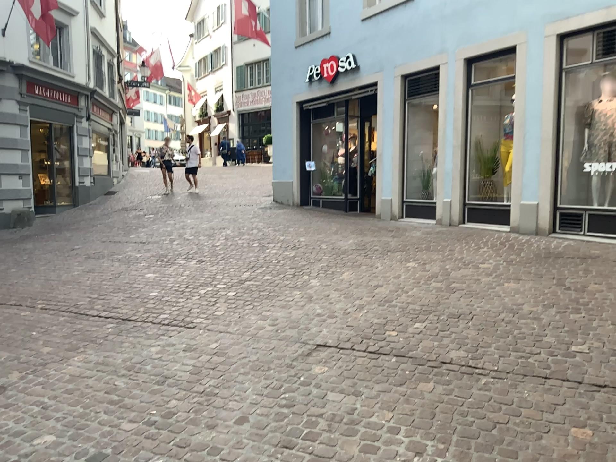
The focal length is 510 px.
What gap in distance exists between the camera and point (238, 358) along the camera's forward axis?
3.68m

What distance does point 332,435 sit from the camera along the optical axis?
2.62m

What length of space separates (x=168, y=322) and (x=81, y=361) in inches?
34.1

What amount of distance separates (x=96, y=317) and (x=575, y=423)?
405cm

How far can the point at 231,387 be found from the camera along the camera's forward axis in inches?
128

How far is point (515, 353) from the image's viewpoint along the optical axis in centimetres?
338

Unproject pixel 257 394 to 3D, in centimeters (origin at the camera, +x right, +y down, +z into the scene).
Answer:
(-28, 99, 312)

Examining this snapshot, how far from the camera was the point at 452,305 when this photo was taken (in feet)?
14.4

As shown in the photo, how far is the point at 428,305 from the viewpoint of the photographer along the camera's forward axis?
444 centimetres

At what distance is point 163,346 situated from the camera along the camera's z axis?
13.2 feet

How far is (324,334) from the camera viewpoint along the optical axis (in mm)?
3990

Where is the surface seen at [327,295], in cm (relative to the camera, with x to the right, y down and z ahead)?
(23, 62, 493)

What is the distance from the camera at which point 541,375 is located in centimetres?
307

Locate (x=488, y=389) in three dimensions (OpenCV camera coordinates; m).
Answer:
(1.07, 0.91, 2.95)

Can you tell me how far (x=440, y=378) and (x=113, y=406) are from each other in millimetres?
1996

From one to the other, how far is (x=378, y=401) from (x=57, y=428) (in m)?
1.81
